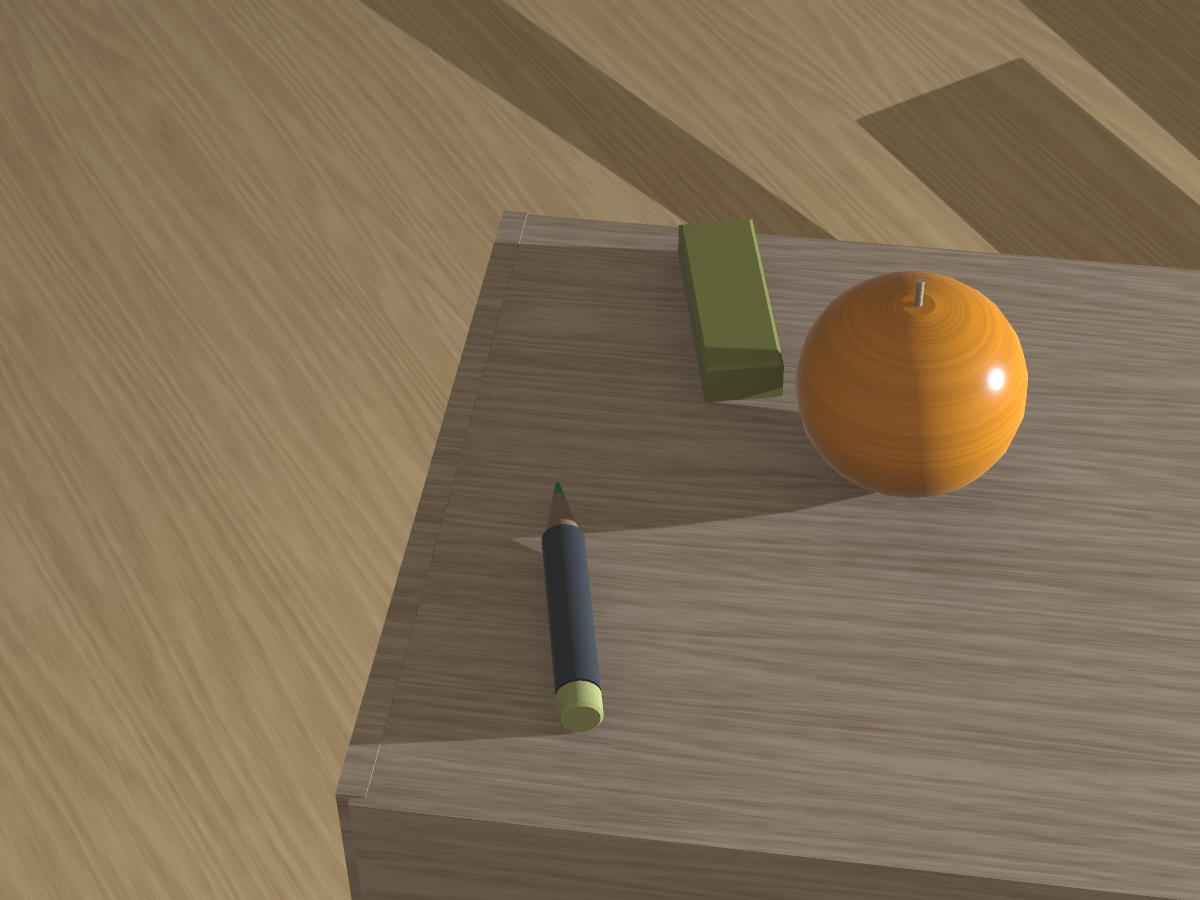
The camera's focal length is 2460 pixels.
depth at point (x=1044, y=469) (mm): 845
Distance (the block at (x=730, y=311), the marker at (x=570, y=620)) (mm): 155
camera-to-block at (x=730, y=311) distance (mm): 881
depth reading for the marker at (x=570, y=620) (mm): 781
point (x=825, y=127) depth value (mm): 3382
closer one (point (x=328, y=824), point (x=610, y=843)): point (x=610, y=843)
